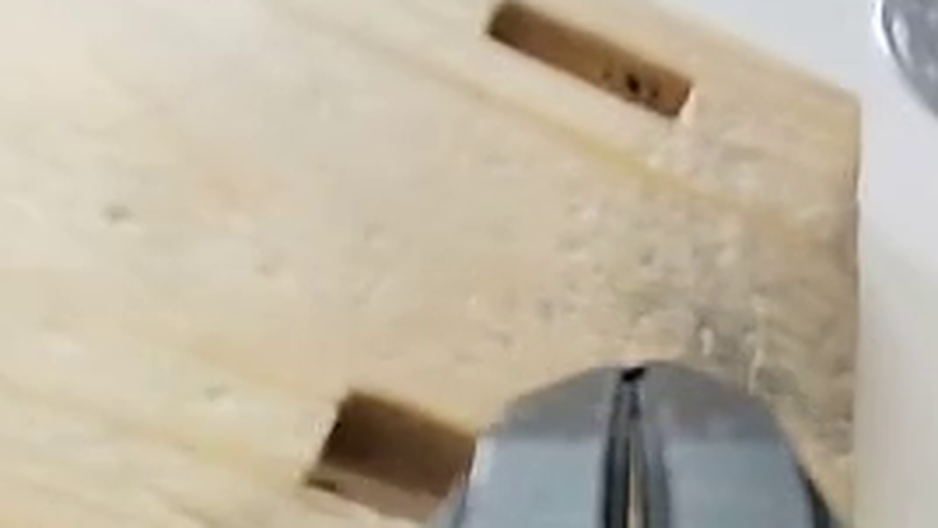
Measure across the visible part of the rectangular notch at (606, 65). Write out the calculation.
Real size ~ 3.3 cm
Edges: (494, 16), (686, 100)
Size in pixels = sqrt((686 - 494)**2 + (100 - 16)**2) = 210 px
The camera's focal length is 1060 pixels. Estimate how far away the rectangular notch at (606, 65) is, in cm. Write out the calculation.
Distance = focal length * real size / size in pixels = 1060 * 3.3 / 210 = 16.7 cm
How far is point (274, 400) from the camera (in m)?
0.110
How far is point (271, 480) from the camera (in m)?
0.105
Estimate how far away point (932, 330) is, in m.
0.203
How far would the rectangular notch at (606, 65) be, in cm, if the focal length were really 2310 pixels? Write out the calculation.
Distance = focal length * real size / size in pixels = 2310 * 3.3 / 210 = 36.3 cm
